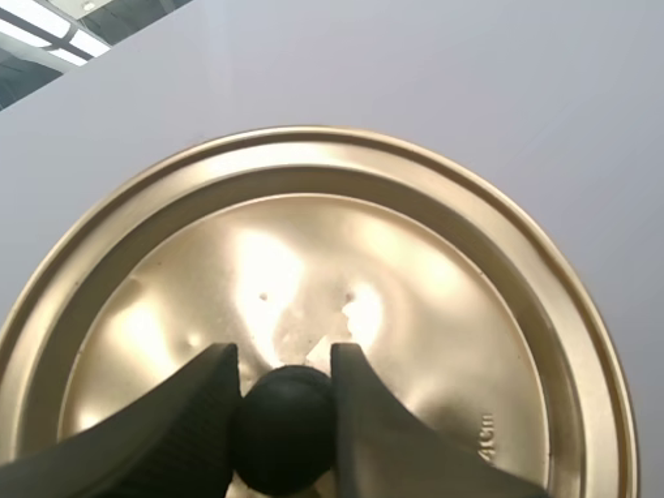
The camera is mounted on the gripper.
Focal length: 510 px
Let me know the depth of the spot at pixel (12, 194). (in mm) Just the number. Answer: 234
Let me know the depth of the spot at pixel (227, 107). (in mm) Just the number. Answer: 239
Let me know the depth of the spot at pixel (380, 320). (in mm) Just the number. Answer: 147
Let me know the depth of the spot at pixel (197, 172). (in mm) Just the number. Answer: 152
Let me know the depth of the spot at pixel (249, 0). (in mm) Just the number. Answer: 258
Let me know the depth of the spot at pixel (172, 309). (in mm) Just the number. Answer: 152
